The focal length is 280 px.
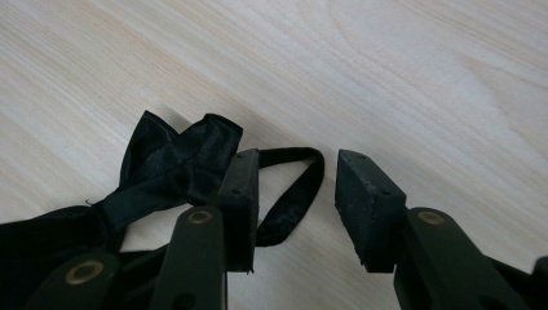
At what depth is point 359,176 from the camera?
3.17 inches

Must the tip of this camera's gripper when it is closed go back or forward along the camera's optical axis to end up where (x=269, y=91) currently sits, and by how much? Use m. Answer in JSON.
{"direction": "forward", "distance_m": 0.024}

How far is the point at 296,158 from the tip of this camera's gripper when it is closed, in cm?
1.9

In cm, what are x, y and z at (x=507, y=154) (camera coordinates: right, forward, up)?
(10.0, 11.9, 0.0)

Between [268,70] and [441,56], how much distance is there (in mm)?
79

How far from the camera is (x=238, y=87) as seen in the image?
13.9cm

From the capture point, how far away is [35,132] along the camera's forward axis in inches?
6.22

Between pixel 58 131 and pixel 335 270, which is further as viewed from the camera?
pixel 58 131

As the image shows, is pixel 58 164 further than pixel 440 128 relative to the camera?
Yes

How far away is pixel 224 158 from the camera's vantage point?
4.34 inches

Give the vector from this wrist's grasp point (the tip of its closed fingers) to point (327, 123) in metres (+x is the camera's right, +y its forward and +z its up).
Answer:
(0.016, 0.019, 0.021)

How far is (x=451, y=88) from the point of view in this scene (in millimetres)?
124

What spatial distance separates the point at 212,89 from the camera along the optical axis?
0.463 ft

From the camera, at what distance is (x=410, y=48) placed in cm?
12.7

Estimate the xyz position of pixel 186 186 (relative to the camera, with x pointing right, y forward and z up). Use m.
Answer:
(-0.039, 0.126, -0.014)

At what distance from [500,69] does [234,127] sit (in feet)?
0.384

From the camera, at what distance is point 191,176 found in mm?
121

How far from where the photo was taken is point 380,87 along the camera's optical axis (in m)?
0.128

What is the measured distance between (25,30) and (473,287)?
234 millimetres

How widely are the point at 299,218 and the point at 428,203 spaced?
5.7 cm

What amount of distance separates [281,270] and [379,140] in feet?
0.248

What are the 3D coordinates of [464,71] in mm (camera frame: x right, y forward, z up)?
(84, 123, 37)

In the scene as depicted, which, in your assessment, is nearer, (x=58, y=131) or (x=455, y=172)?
(x=455, y=172)

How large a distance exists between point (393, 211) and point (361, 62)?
82 mm

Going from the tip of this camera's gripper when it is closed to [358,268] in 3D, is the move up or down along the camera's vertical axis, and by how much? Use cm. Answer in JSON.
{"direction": "down", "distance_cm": 4.5}
